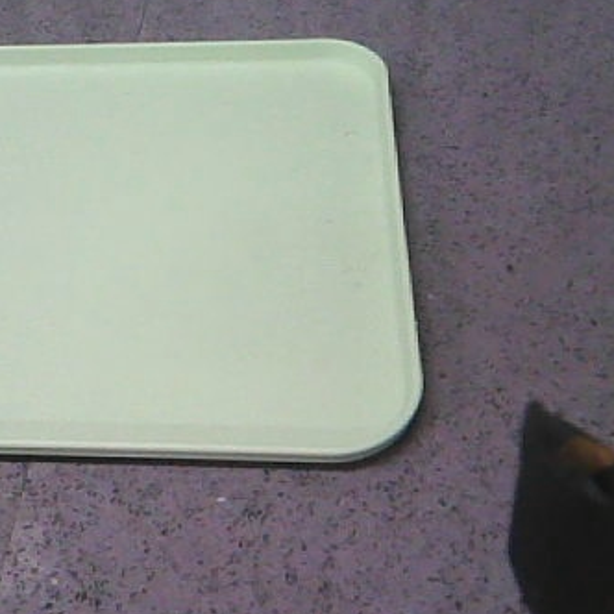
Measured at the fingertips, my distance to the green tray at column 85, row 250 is 30.2 cm.
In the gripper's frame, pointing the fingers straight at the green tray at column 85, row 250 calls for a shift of 5.6 cm to the left and 7.4 cm down.
